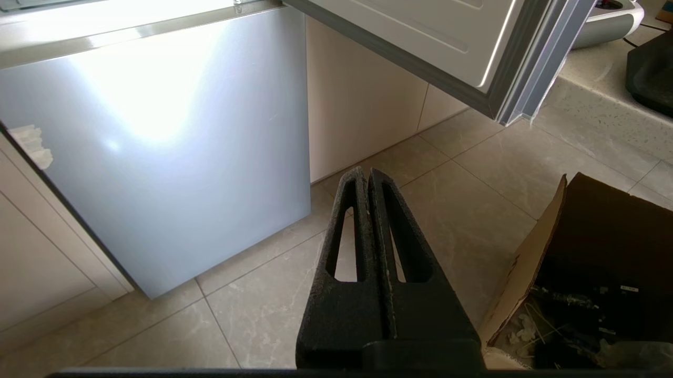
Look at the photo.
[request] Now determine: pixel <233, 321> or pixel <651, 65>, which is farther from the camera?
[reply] pixel <233, 321>
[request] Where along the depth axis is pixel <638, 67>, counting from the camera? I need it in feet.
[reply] around 1.5 ft
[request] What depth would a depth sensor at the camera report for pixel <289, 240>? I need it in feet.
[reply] around 4.1 ft
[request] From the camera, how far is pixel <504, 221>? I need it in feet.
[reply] around 4.4 ft
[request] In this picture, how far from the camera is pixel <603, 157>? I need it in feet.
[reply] around 5.4 ft
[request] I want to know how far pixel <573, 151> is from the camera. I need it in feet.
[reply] around 5.5 ft
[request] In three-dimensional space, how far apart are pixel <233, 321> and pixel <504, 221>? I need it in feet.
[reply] around 3.5 ft
